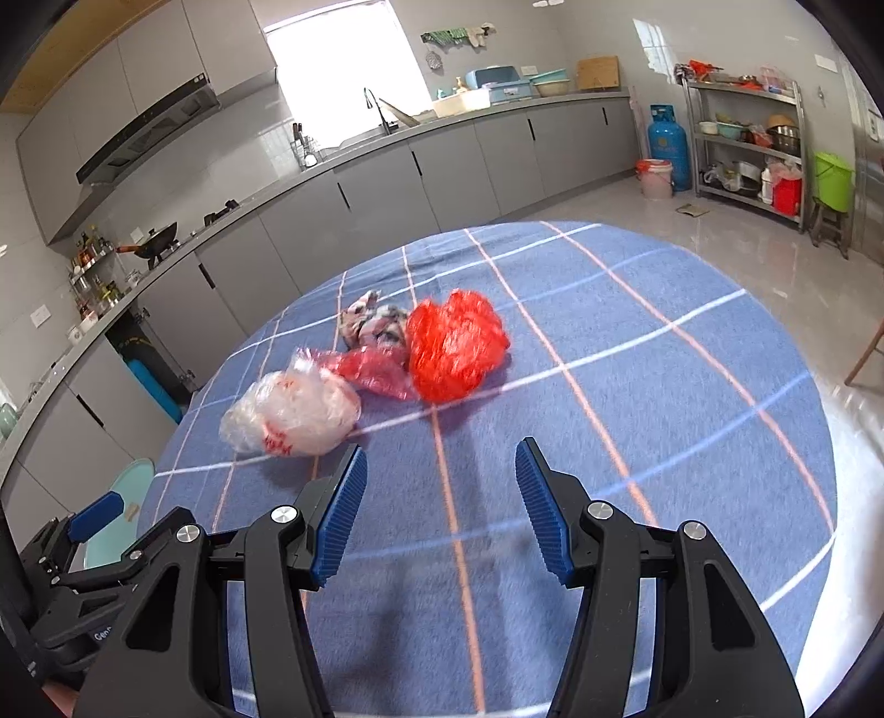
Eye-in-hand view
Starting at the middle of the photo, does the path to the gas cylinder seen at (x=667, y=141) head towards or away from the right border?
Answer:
towards
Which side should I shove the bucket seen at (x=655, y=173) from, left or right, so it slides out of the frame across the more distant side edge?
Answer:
right
